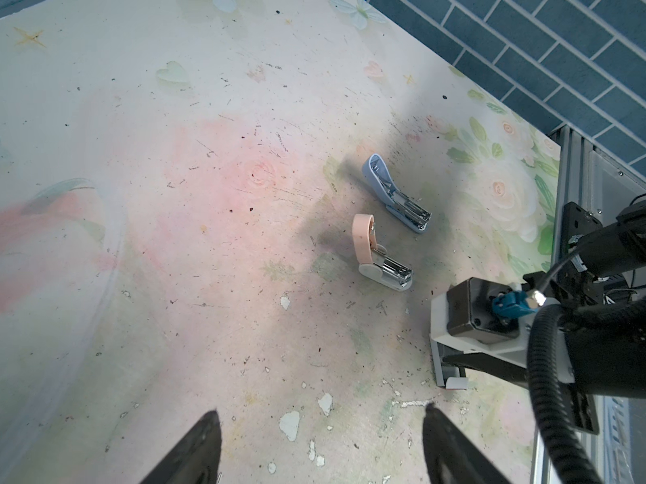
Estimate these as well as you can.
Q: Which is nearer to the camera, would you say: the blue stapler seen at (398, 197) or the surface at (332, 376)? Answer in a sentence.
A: Between the blue stapler seen at (398, 197) and the surface at (332, 376), the one that comes first in depth is the surface at (332, 376).
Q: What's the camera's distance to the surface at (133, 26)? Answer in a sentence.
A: From where the picture was taken, the surface at (133, 26) is about 348 mm away.
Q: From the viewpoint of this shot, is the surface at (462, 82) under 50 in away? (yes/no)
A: yes
